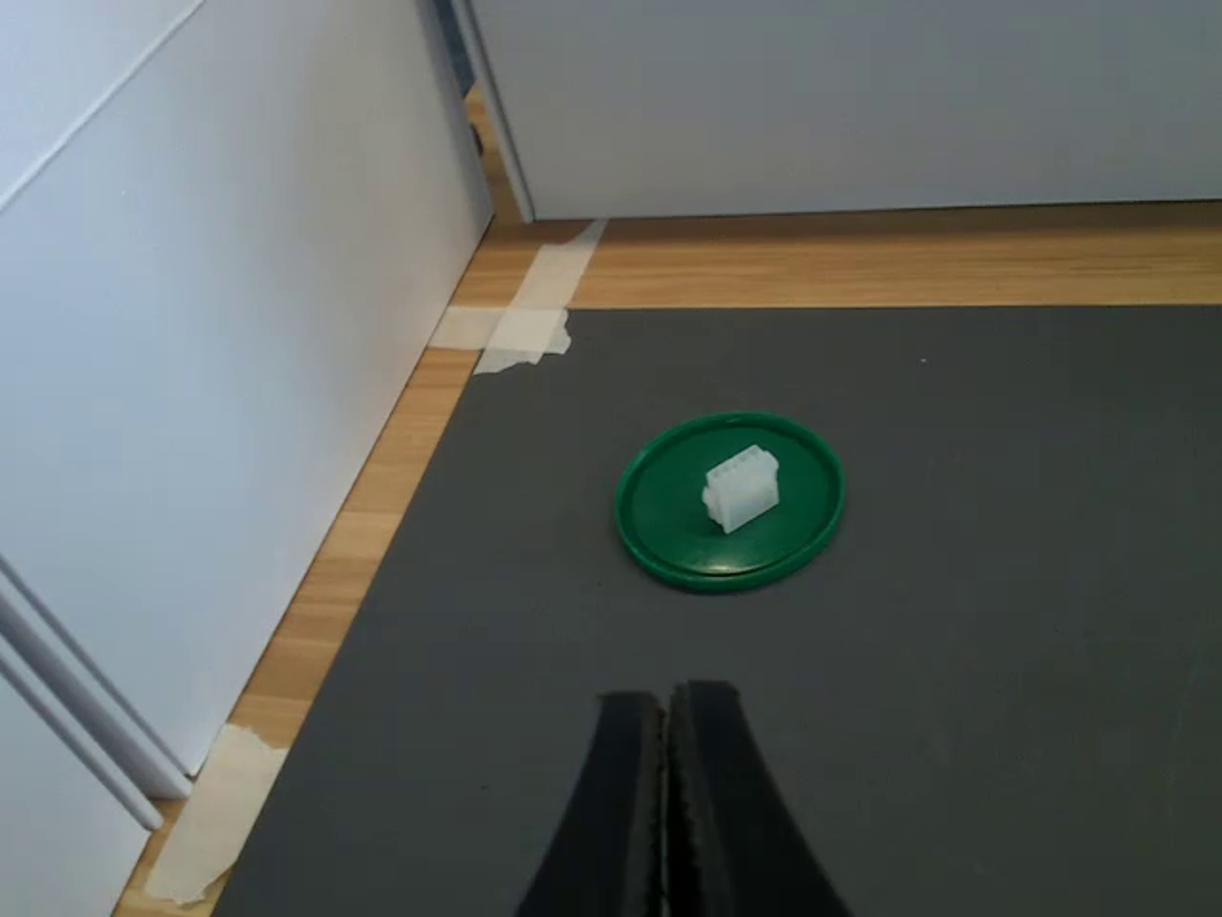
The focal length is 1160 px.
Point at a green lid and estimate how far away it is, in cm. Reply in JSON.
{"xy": [659, 528], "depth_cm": 43.7}
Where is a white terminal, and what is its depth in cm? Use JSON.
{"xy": [741, 488], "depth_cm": 42.5}
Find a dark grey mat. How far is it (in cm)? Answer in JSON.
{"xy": [993, 631], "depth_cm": 38.4}
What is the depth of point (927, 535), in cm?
41.5
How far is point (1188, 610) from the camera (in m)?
0.38
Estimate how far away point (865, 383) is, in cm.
47.3
